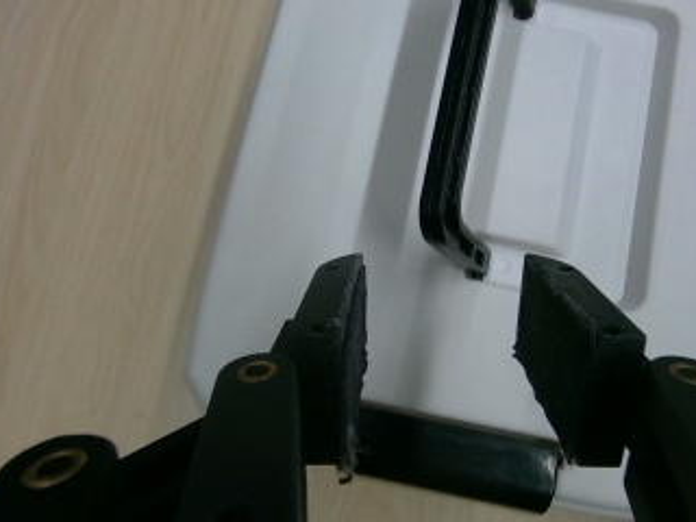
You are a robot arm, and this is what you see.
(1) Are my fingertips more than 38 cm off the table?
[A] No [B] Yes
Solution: [A] No
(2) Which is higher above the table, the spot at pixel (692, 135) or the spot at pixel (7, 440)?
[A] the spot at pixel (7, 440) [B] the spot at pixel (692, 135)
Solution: [B] the spot at pixel (692, 135)
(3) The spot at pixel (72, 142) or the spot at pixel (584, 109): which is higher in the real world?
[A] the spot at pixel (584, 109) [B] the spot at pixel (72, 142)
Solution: [A] the spot at pixel (584, 109)
